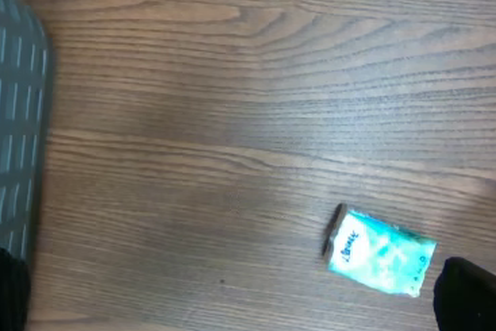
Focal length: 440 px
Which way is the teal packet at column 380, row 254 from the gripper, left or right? Right.
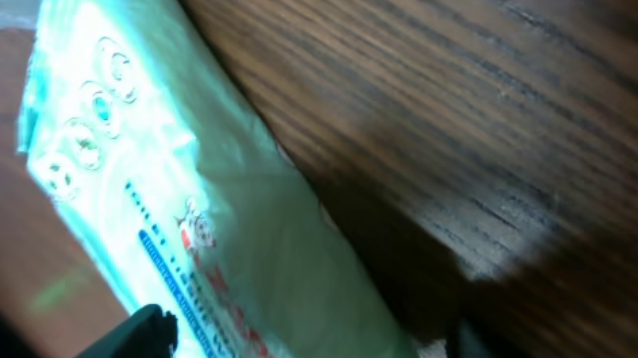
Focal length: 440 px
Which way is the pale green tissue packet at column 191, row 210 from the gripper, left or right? Left.
